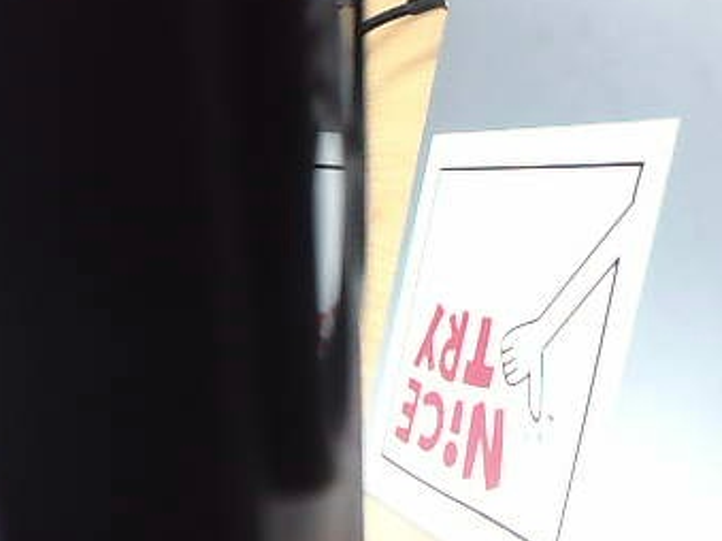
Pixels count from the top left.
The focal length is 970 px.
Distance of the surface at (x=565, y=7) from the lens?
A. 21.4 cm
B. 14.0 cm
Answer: A. 21.4 cm
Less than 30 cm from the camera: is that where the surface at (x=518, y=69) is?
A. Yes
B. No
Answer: A. Yes
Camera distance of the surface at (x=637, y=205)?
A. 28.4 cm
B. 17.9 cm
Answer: B. 17.9 cm
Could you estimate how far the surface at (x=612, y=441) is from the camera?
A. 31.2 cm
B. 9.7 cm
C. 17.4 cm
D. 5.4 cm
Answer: C. 17.4 cm
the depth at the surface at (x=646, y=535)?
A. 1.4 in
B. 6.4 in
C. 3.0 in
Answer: B. 6.4 in
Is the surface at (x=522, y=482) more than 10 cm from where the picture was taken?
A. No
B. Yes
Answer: B. Yes
